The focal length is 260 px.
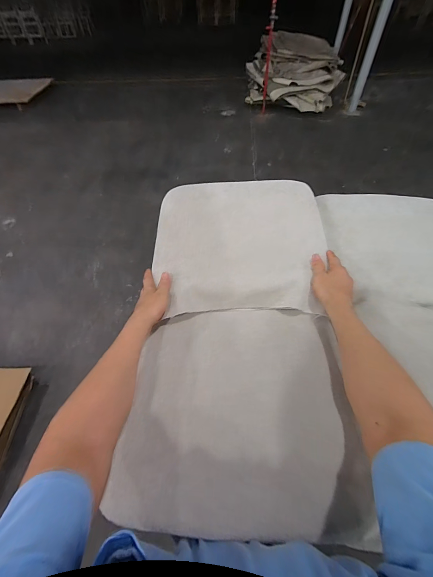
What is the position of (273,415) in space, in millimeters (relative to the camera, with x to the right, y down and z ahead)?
(97, 218, 449)

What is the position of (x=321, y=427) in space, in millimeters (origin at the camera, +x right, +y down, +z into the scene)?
(173, 230, 432)

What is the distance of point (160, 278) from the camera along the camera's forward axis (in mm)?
598

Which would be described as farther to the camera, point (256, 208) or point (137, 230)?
point (137, 230)

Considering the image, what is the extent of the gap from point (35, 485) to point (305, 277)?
0.550 m

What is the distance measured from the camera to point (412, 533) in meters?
0.237

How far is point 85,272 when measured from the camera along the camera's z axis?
7.029 ft

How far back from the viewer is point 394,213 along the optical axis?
0.778 metres

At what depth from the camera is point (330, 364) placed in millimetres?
513

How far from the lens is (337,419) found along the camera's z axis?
441 millimetres

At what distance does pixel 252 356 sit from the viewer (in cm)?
52.7

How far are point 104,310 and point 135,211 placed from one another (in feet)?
3.664

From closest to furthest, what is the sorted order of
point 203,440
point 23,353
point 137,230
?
point 203,440 → point 23,353 → point 137,230

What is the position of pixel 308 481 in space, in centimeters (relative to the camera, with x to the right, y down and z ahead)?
(13.7, 28.7, 38.9)

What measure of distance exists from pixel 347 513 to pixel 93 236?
2545 mm

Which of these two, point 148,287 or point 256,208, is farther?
point 256,208

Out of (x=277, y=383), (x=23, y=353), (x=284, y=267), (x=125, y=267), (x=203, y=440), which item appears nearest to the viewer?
(x=203, y=440)

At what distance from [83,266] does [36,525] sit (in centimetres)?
220.6

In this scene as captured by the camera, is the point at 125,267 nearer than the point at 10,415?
No

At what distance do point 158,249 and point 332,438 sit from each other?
0.546 metres

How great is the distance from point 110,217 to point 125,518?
254.8cm

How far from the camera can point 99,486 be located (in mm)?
320

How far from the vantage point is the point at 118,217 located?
2.528 meters
